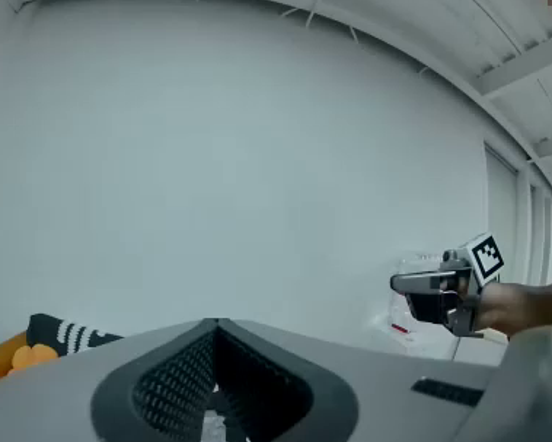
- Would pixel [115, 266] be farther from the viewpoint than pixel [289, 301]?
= no
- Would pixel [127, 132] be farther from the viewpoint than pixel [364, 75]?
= no
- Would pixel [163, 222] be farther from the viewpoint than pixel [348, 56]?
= no
